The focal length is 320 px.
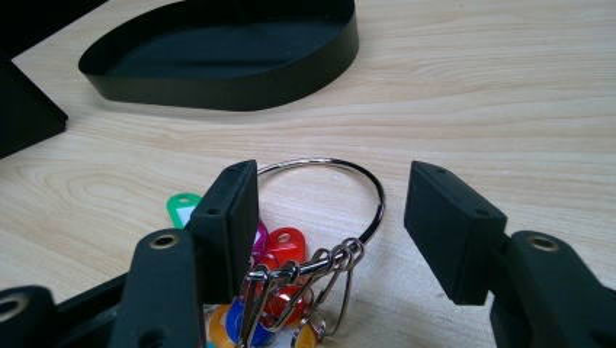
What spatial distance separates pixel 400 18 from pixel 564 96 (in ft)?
0.51

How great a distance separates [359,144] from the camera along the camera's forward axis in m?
0.19

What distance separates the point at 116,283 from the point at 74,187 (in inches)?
8.07

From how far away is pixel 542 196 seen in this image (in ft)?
0.46

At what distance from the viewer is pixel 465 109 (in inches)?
7.36

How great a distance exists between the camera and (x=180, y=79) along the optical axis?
0.24 metres

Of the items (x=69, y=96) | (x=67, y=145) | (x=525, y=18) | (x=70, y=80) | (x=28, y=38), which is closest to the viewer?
(x=525, y=18)

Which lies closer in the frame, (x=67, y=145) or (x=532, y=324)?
(x=532, y=324)

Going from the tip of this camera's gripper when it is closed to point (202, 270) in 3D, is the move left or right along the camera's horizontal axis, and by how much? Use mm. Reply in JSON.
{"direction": "left", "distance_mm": 32}

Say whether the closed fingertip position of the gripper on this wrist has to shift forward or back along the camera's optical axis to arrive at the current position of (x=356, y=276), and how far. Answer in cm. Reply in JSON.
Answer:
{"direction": "forward", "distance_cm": 2.3}

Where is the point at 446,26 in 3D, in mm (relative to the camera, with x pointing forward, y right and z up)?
(255, 113, 120)

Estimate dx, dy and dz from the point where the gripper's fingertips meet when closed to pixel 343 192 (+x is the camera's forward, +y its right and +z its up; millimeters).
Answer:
(55, 10, -3)

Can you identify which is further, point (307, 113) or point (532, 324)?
point (307, 113)

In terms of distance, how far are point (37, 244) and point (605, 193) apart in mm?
305

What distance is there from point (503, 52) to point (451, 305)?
7.17 inches

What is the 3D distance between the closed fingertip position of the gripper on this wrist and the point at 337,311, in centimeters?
5.1

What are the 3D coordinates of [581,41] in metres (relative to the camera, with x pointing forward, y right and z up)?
(0.203, 0.178, 0.086)

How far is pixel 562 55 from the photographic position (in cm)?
19.8

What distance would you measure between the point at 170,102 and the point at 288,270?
0.21 m

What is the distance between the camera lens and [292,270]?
11.0 cm

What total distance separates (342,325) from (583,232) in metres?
0.10

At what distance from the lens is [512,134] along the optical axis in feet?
0.55

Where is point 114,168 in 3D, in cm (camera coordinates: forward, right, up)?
(23.1, -14.3, 0.4)

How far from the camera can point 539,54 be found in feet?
0.67

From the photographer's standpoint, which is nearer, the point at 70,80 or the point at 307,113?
the point at 307,113

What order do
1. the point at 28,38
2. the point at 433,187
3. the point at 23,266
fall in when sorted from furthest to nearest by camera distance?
1. the point at 28,38
2. the point at 23,266
3. the point at 433,187

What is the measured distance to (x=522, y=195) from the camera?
142mm
